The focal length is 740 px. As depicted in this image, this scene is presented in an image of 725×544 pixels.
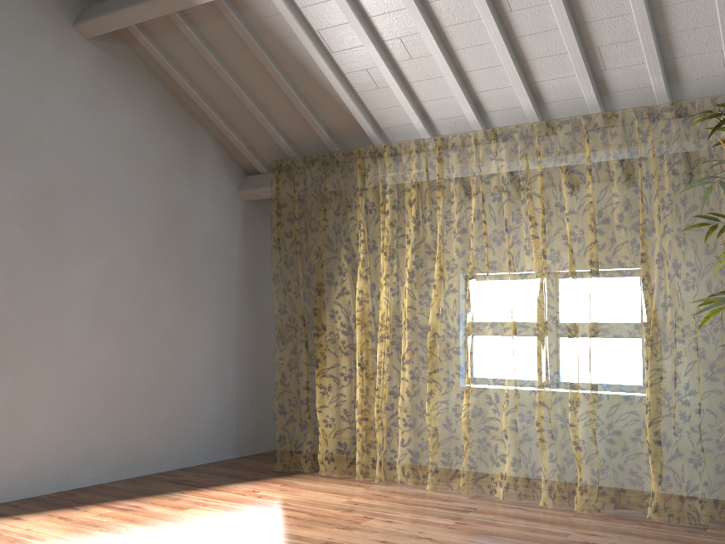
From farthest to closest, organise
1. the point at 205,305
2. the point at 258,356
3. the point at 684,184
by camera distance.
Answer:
the point at 684,184 > the point at 258,356 > the point at 205,305

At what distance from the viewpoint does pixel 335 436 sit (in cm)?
1555

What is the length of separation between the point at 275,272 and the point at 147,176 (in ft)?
37.3

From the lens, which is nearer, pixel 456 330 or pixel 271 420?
pixel 271 420

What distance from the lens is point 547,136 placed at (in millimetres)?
12966

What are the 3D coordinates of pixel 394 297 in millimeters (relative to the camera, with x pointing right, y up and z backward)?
(640, -521, -14938)

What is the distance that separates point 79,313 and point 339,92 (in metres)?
2.45

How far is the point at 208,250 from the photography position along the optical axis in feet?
20.8

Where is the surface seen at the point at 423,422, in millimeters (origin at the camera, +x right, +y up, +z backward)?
(1179, -2921, -14362)

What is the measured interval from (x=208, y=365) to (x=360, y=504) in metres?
2.12

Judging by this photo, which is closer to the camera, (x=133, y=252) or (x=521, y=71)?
(x=521, y=71)

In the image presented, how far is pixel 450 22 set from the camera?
15.3 feet

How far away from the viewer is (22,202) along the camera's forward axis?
16.0 ft

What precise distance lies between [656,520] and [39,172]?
30.1ft

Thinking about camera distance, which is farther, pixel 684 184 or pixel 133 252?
pixel 684 184

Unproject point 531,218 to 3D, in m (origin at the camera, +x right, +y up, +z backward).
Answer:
(4.49, 1.42, -19.55)

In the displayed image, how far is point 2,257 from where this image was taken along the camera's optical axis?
473 centimetres

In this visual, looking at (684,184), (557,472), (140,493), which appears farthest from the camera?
(684,184)

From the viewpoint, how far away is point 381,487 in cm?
531

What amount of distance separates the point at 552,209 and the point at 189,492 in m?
9.35

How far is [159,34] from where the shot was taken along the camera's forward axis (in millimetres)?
5470

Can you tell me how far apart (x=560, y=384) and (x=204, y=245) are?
817 centimetres

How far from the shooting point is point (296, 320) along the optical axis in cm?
1470
